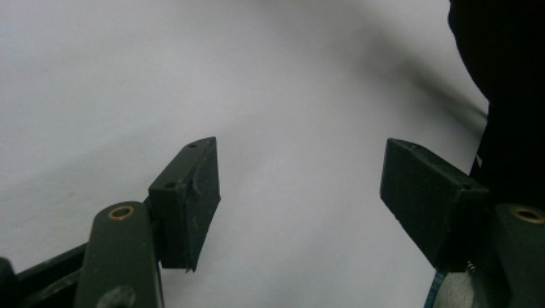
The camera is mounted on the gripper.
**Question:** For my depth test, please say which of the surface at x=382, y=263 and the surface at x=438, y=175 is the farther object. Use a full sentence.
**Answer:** Out of the surface at x=382, y=263 and the surface at x=438, y=175, the one further from the camera is the surface at x=382, y=263.

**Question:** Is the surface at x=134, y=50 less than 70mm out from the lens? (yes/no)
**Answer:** no

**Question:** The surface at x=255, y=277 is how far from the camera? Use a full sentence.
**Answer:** The surface at x=255, y=277 has a depth from the camera of 143mm.

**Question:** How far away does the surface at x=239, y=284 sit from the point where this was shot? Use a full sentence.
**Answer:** From the lens, the surface at x=239, y=284 is about 139mm away.

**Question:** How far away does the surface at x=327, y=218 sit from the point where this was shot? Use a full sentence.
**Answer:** Along the camera's viewing axis, the surface at x=327, y=218 is 178mm out.

